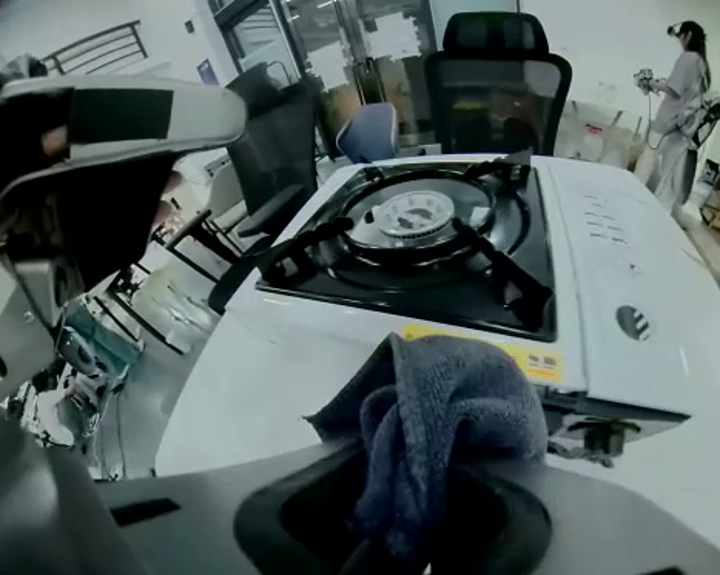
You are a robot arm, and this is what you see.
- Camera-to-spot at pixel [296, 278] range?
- 180 millimeters
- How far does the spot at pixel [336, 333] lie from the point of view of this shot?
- 135 millimeters
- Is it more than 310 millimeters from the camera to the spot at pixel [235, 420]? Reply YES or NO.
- NO
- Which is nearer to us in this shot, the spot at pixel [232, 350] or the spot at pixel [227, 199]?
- the spot at pixel [232, 350]
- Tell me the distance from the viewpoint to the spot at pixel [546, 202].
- 154 millimeters
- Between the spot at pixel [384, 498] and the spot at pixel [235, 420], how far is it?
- 205 millimeters
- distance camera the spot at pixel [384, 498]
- 60 millimeters
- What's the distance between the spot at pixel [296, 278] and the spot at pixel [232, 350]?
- 165 millimeters
